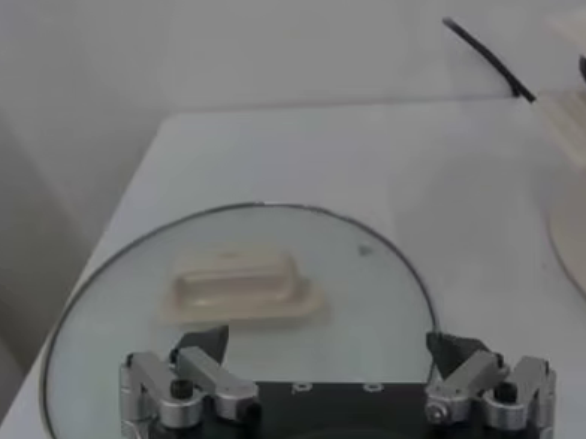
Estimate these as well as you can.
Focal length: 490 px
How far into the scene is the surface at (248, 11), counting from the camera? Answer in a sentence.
The distance from the camera to the surface at (248, 11) is 0.549 m.
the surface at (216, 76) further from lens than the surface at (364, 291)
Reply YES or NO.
YES
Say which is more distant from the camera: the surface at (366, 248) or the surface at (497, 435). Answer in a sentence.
Of the two, the surface at (366, 248) and the surface at (497, 435), the farther is the surface at (366, 248).
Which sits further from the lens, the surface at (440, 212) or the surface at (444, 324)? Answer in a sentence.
Of the surface at (444, 324) and the surface at (440, 212), the one with the larger depth is the surface at (440, 212).
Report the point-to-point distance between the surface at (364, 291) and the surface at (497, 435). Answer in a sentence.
The distance separating the surface at (364, 291) and the surface at (497, 435) is roughly 0.228 m.
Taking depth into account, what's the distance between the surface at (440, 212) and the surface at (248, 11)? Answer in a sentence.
From the surface at (440, 212) to the surface at (248, 11) it is 0.310 m.
